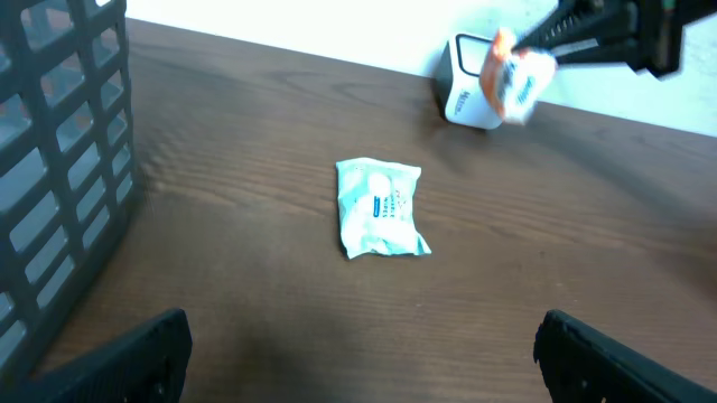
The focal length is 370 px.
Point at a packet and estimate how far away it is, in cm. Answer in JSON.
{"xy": [376, 183], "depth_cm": 31.8}
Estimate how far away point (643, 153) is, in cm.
59.3
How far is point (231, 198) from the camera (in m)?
0.31
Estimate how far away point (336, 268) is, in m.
0.28
